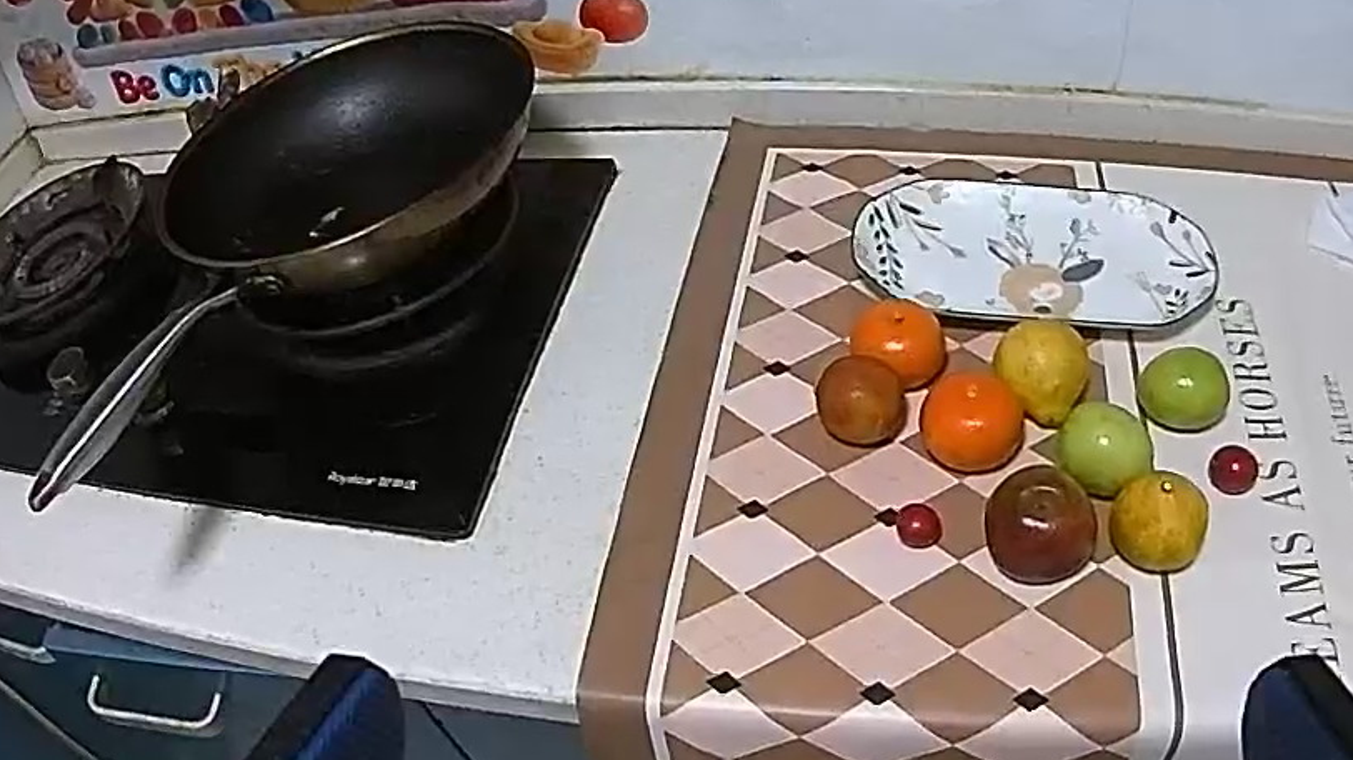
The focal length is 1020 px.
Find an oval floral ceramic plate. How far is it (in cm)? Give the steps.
Location: (1000, 250)
Endpoints: (851, 240), (1217, 267)
Apparent size = √((1217 - 851)² + (267 - 240)²) = 367 px
True size ≈ 28.1 cm
Depth = focal length × true size / apparent size = 1020 × 28.1 / 367 = 78.1 cm
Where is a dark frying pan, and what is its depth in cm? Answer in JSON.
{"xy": [325, 175], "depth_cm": 77.4}
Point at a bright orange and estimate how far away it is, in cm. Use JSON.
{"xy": [898, 334], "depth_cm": 66.7}
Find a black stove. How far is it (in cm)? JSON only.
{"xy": [372, 415], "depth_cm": 67.5}
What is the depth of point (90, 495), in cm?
63.1
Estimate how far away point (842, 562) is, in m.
0.591
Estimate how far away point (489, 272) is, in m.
0.778
